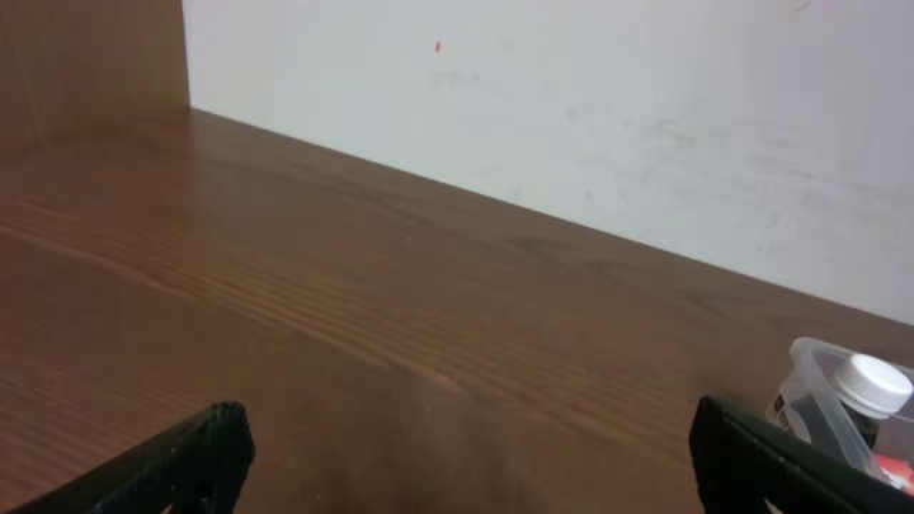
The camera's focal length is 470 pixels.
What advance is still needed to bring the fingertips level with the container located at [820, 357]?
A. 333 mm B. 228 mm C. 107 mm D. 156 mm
D
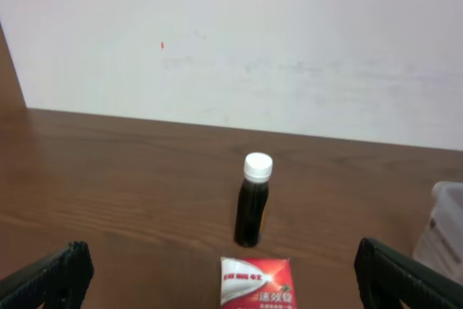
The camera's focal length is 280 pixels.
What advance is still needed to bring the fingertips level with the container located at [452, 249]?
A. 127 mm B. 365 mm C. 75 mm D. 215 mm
A
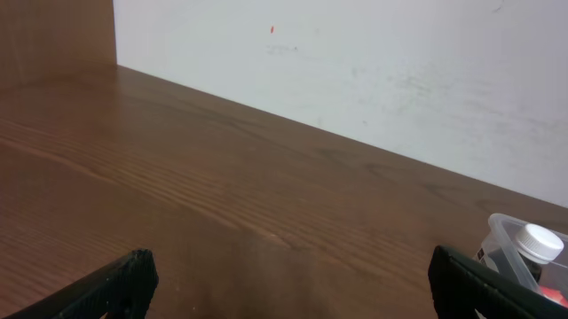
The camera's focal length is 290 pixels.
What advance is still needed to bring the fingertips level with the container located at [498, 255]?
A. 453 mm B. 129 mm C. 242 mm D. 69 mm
B
